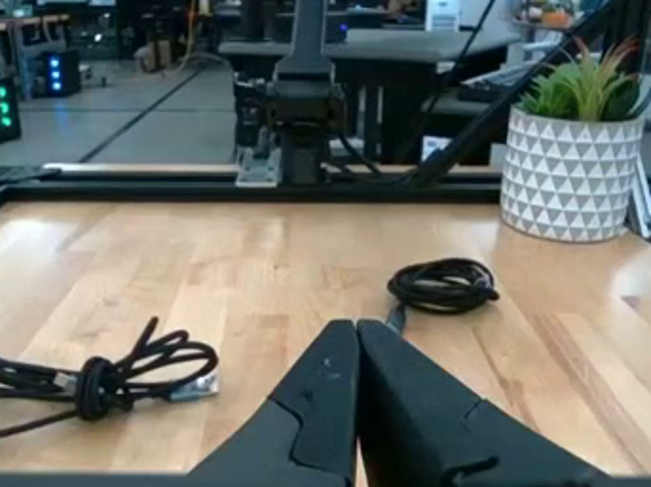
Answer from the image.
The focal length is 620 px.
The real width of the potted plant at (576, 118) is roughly 12.9 centimetres.
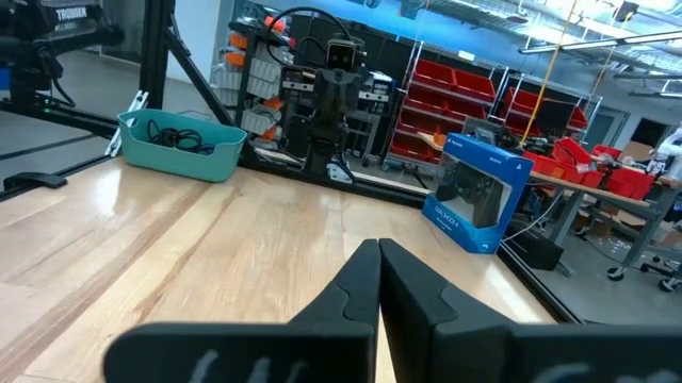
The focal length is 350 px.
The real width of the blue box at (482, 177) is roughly 16.5 centimetres.
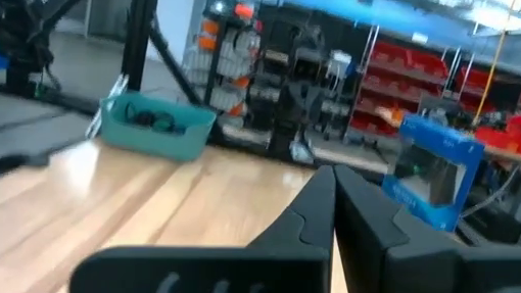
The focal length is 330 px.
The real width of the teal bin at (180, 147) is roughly 18.6 centimetres.
